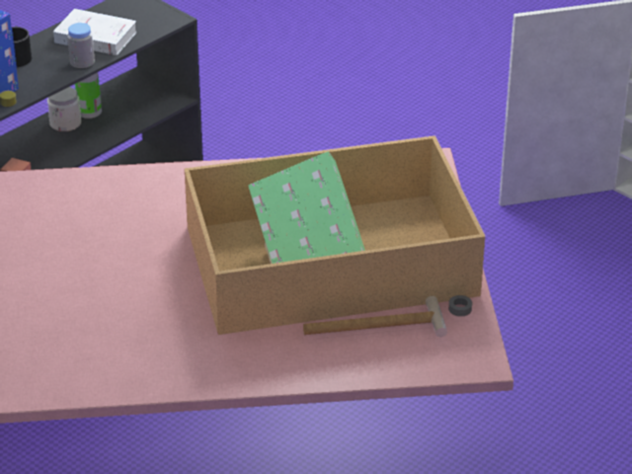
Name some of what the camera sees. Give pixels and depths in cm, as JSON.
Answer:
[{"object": "box", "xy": [306, 211], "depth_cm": 403.0}, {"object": "hammer", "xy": [383, 321], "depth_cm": 395.0}]

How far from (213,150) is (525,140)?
40.87 inches

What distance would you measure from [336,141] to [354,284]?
199.0cm

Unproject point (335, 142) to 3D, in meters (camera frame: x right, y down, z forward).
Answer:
(0.063, -0.308, 5.889)

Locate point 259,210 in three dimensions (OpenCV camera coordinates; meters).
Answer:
(-0.128, -0.059, 4.070)

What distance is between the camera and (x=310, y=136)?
5.916 meters

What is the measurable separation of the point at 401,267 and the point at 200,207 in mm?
546

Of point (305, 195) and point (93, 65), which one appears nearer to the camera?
point (305, 195)

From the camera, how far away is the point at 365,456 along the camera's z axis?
4.738m

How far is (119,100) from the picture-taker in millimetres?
5119

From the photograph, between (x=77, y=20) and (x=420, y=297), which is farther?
(x=77, y=20)

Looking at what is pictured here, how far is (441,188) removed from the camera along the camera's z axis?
13.862 ft

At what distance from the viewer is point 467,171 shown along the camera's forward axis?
226.88 inches

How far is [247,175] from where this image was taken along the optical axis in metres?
4.191

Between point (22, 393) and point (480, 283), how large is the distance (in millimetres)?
1037

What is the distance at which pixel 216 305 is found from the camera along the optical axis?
153.45 inches

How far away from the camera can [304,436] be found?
4.797m
